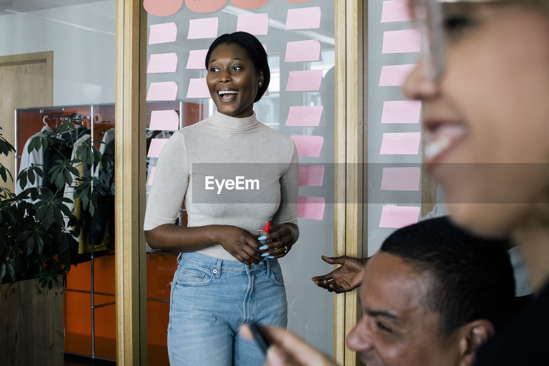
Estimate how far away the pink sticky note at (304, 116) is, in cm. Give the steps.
Opposite edges: (287, 115), (321, 115)
Physical span ≈ 15.0 cm
Apparent span = 321 − 287 = 34 px
Focal length ≈ 480 px
Distance = focal length × physical span / apparent span = 480 × 15.0 / 34 = 211.8 cm
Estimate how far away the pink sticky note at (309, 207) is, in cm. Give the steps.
Opposite edges: (297, 207), (324, 207)
Physical span ≈ 12.3 cm
Apparent span = 324 − 297 = 27 px
Distance = focal length × physical span / apparent span = 480 × 12.3 / 27 = 218.7 cm
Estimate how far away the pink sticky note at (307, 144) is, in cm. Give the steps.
Opposite edges: (290, 137), (323, 140)
Physical span ≈ 14.7 cm
Apparent span = √((323 − 290)² + (140 − 137)²) = 33 px
Distance = focal length × physical span / apparent span = 480 × 14.7 / 33 = 213.8 cm
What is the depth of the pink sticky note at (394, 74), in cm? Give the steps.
Opposite edges: (378, 85), (415, 64)
Physical span ≈ 17.8 cm
Apparent span = √((415 − 378)² + (85 − 64)²) = 43 px
Distance = focal length × physical span / apparent span = 480 × 17.8 / 43 = 198.7 cm
